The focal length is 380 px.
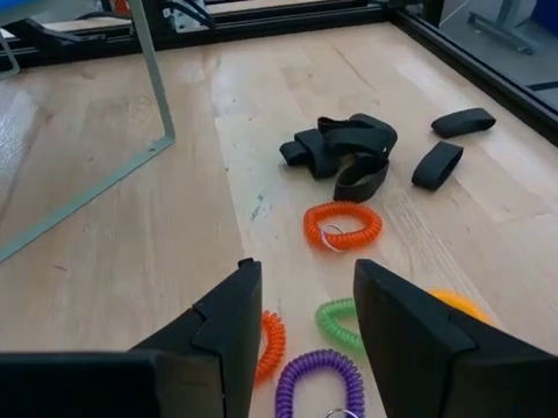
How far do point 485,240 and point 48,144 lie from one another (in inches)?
16.07

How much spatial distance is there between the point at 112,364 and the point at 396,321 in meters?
0.06

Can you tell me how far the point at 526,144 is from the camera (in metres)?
0.35

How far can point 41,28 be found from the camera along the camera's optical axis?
49.2 cm

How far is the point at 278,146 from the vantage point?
0.36m

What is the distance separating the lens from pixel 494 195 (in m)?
0.30

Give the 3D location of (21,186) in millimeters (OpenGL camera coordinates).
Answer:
(-231, 20, -328)

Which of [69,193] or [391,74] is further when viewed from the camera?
[391,74]

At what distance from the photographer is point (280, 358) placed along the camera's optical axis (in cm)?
21.2

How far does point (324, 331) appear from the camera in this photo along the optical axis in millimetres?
223

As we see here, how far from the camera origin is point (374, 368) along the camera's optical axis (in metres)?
0.09

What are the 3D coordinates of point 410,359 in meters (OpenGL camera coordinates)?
(0.025, -0.029, -0.071)

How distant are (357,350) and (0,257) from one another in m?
0.26

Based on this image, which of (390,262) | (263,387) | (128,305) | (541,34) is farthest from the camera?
(541,34)

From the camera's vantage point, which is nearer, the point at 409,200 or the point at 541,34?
the point at 409,200

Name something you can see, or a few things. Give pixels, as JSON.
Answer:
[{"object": "orange ring", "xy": [338, 223]}]

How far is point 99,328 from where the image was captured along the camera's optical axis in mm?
228

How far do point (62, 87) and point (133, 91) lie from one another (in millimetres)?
99
